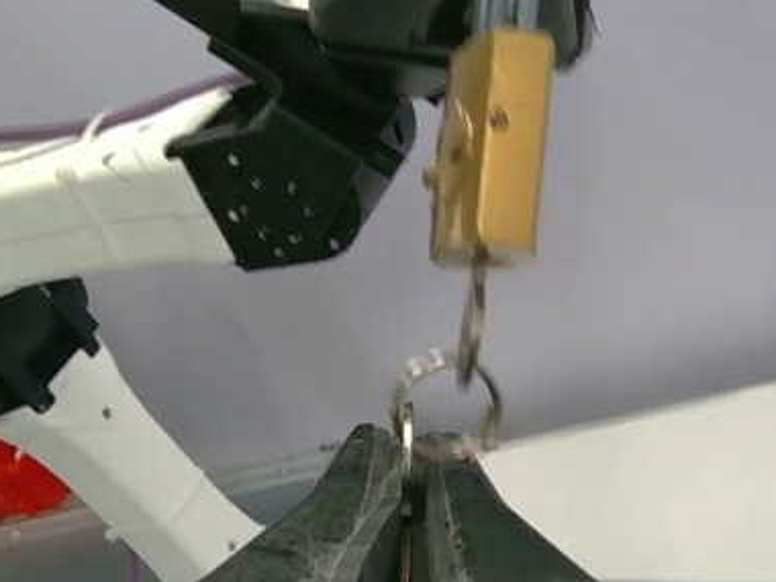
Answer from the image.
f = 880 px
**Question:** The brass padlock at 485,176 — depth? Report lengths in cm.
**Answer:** 10.4 cm.

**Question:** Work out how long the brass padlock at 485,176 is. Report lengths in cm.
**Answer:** 2.8 cm.

